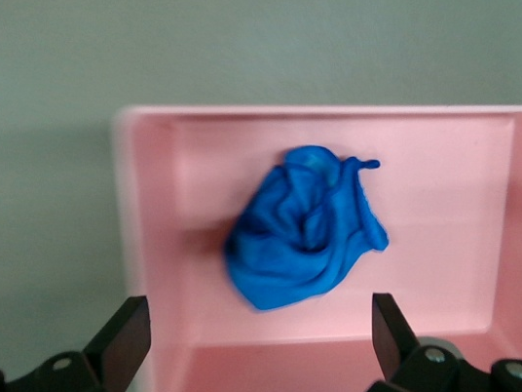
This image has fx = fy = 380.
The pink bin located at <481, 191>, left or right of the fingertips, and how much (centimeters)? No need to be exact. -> right 19 cm
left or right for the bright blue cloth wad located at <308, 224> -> right
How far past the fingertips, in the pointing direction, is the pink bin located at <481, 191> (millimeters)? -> around 178 mm
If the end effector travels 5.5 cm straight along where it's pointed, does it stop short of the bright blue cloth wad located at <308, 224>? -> yes
